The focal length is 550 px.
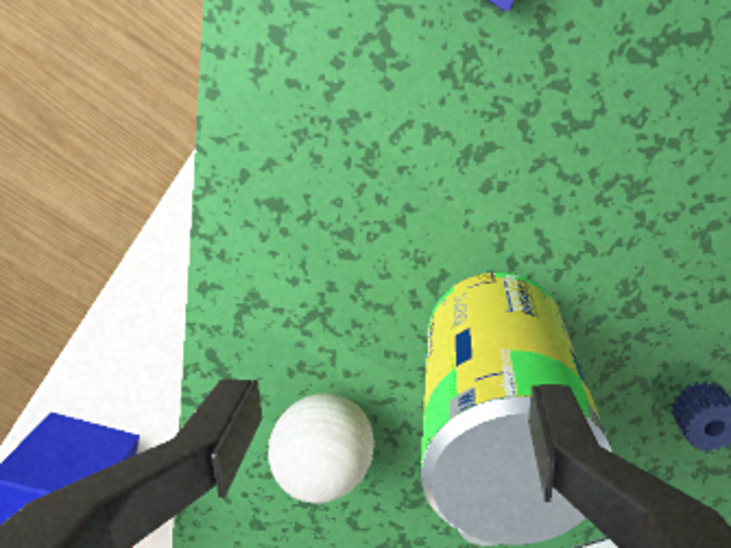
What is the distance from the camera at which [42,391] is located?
1.189 feet

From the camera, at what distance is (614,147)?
0.248 m

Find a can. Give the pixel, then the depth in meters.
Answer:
(489, 409), 0.194 meters

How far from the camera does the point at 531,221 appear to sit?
271mm

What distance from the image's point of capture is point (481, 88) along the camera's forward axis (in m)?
0.246

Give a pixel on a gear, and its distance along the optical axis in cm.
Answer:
[703, 409], 28.4 cm

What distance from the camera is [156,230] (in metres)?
0.304

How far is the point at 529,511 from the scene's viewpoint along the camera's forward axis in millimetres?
210

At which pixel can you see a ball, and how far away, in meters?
[321,448], 0.290 meters
